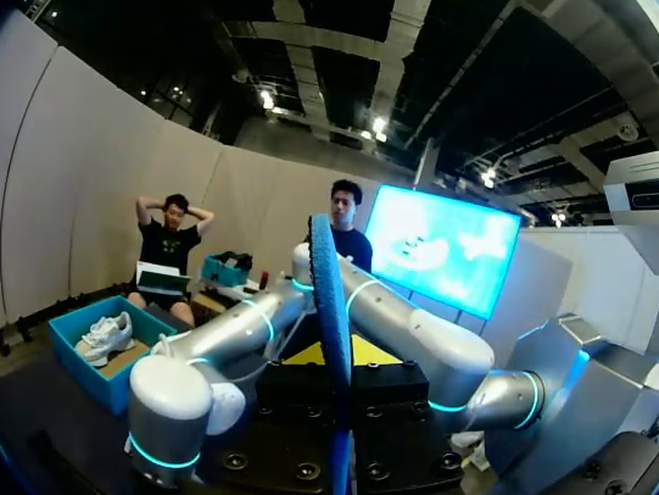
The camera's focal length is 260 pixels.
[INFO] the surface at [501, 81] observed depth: 2.85 meters
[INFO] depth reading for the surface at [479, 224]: 1.38 meters
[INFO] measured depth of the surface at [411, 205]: 1.70 meters
